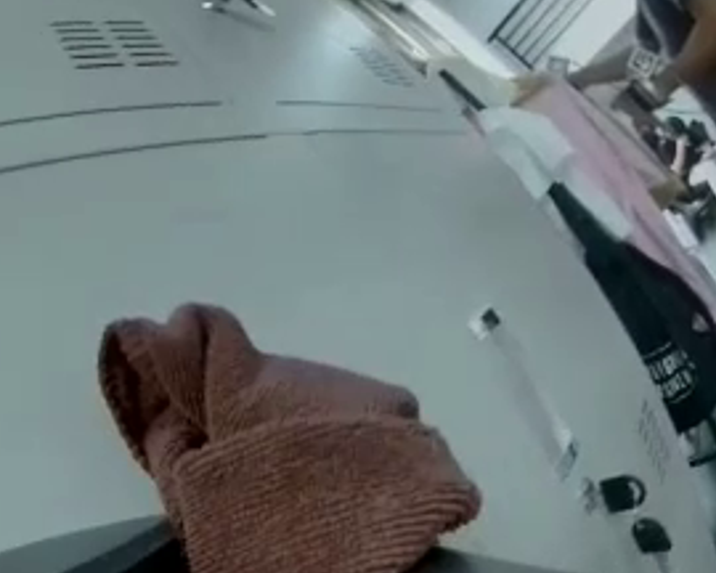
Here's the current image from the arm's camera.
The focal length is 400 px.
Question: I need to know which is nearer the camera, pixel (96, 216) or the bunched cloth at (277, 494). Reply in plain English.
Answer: In the comparison between pixel (96, 216) and the bunched cloth at (277, 494), the closer to the camera is the bunched cloth at (277, 494).

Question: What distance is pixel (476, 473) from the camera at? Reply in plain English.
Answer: The range from the camera to pixel (476, 473) is 18.2 cm.

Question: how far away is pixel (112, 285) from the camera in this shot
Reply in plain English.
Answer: The image puts pixel (112, 285) at a depth of 12.0 cm.

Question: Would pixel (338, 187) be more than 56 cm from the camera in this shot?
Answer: nope

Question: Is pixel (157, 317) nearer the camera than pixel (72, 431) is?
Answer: nope

